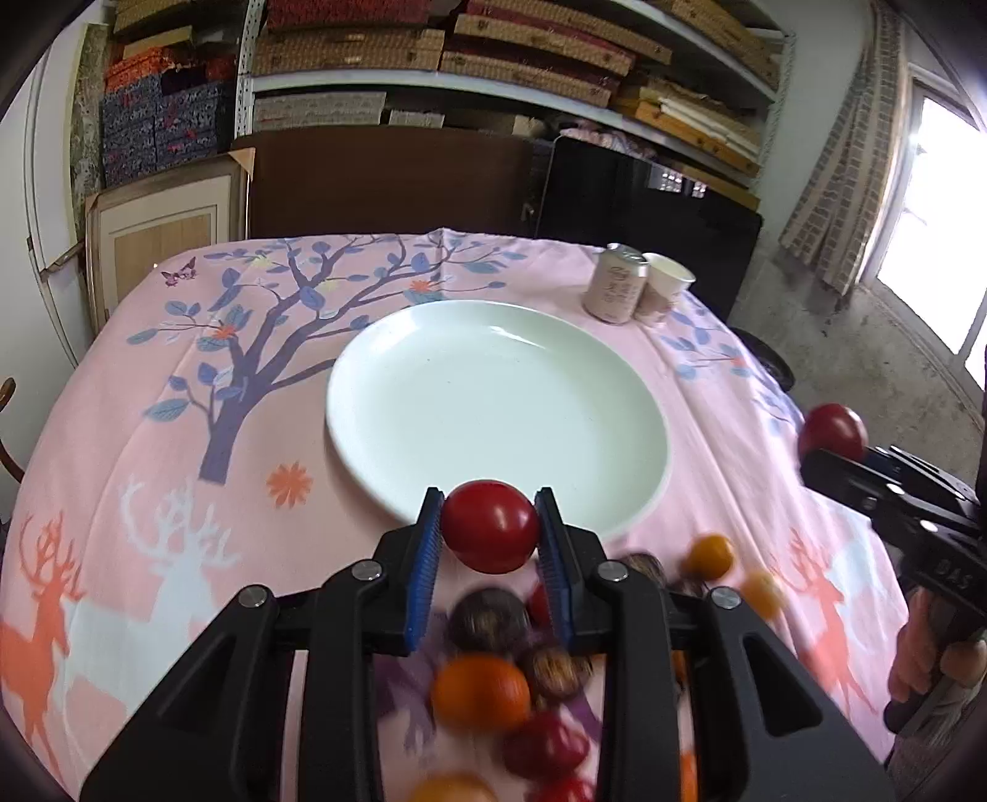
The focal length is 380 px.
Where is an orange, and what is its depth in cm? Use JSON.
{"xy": [481, 691], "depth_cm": 12.8}
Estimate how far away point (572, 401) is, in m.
0.325
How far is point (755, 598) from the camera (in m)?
0.189
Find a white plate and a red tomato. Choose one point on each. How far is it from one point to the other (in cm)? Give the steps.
White plate: at (447, 393), depth ≈ 30.2 cm
Red tomato: at (488, 522), depth ≈ 10.3 cm
Offset in the image plane ≈ 5.3 cm
Depth offset = 30.2 - 10.3 = 19.9 cm
Total distance = sqrt(offset in the image plane^2 + depth offset^2) = sqrt(5.3^2 + 19.9^2) = 20.6 cm
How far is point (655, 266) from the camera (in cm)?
42.2
